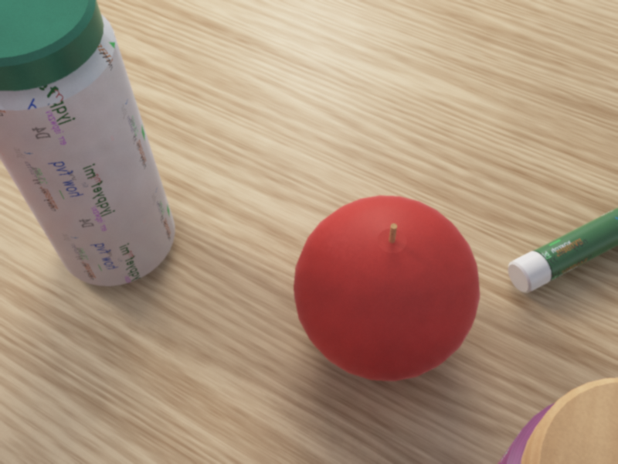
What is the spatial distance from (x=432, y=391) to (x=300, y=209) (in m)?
0.121

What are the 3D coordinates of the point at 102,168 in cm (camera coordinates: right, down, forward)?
(-8.3, -2.5, 28.1)

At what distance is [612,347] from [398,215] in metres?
0.131

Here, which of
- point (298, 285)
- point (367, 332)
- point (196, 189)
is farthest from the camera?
point (196, 189)

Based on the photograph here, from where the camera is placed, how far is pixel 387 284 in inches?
10.60

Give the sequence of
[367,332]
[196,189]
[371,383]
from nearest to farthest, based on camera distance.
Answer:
[367,332]
[371,383]
[196,189]

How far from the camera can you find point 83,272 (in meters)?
0.339

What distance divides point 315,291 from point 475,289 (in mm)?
66

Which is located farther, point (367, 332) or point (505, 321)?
point (505, 321)

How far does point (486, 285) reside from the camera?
0.350 meters

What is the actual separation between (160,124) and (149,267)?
106 mm

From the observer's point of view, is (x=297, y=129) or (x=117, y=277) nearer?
(x=117, y=277)

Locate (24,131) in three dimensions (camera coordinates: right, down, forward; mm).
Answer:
(-103, -37, 253)

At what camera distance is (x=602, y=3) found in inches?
18.43

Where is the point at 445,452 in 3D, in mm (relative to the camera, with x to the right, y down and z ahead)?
(59, 96, 304)

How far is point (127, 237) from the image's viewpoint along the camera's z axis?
32.1cm

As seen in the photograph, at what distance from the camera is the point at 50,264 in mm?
362

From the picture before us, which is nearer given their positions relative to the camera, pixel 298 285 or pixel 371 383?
pixel 298 285

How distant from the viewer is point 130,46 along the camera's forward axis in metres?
0.455

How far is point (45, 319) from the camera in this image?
1.130ft

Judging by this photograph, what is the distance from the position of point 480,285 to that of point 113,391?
0.185 meters

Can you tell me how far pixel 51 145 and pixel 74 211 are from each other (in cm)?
4.2

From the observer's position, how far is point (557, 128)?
0.407 metres
